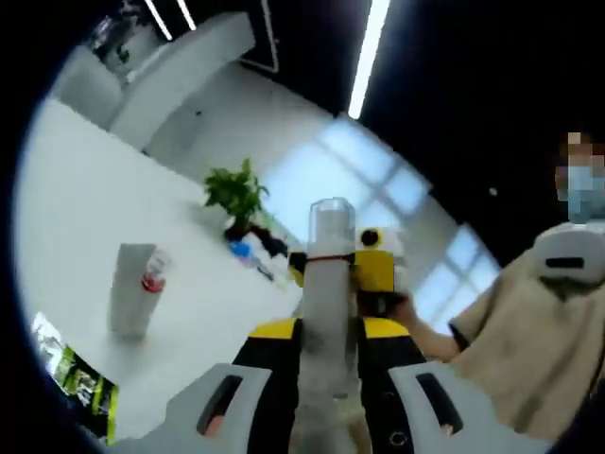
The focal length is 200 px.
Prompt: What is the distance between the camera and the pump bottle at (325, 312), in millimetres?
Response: approx. 98 mm

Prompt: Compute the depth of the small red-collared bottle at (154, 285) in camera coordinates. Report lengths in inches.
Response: approx. 7.5 in

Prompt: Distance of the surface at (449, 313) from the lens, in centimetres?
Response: approx. 226.0 cm

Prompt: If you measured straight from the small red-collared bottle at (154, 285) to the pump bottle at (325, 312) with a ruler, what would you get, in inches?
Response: approx. 9.6 in

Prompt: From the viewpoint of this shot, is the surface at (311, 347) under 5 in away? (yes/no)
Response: yes

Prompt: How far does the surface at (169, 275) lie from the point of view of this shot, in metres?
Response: approx. 0.391 m

